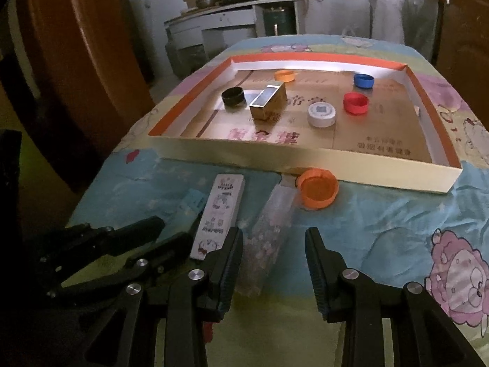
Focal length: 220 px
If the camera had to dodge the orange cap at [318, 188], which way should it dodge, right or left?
left
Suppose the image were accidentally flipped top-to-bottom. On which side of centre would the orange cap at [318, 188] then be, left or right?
right
